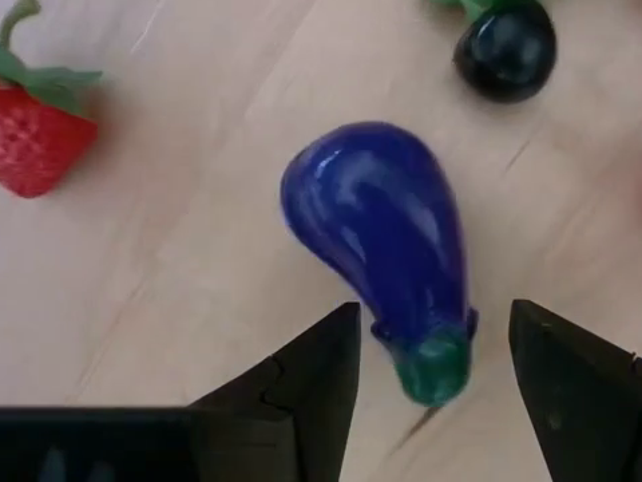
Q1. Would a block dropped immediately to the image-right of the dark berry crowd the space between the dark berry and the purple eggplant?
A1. no

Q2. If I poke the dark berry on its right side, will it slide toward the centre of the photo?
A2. yes

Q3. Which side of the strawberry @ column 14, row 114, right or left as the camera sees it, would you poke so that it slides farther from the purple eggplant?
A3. right

